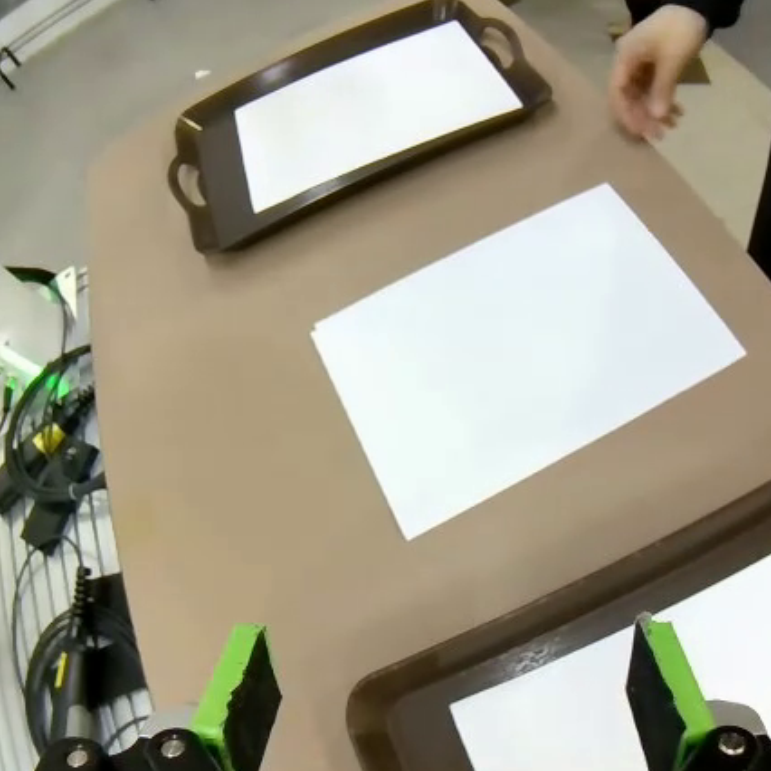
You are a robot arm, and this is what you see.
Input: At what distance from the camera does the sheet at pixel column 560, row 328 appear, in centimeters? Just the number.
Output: 50.8
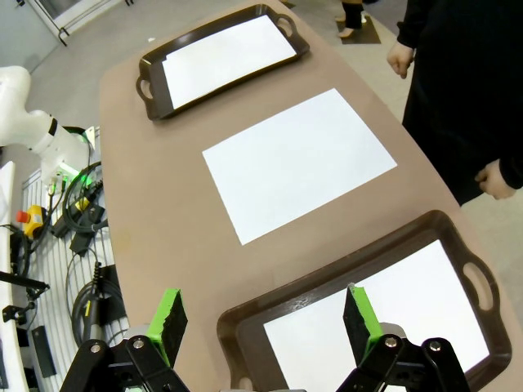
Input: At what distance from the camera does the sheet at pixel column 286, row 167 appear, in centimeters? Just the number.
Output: 50.8
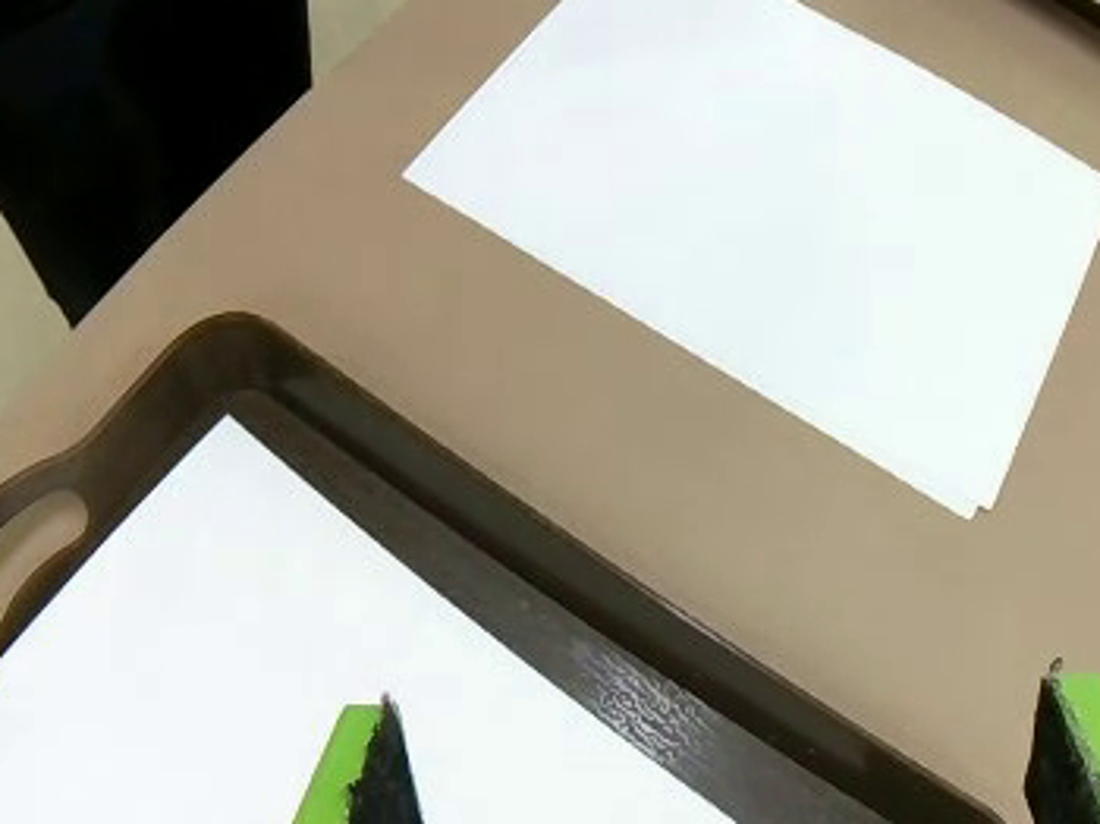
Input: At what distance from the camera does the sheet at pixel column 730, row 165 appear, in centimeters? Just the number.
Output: 53.4
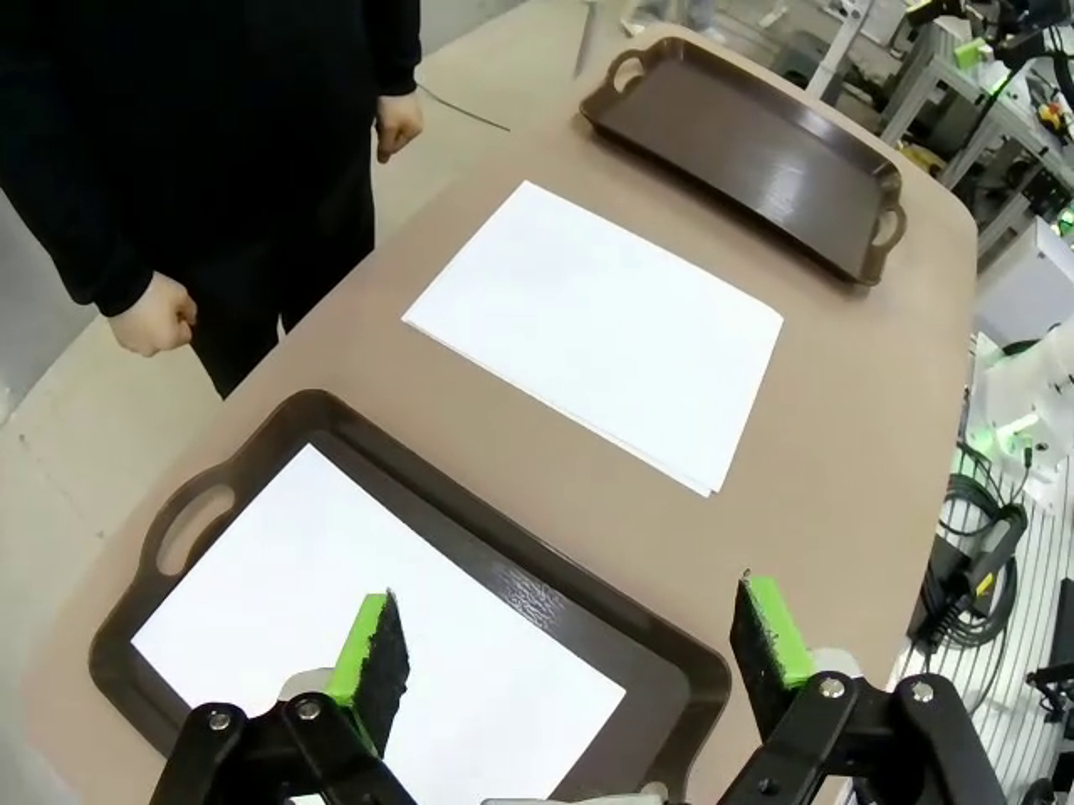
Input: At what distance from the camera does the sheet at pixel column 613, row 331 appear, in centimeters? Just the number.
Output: 53.0
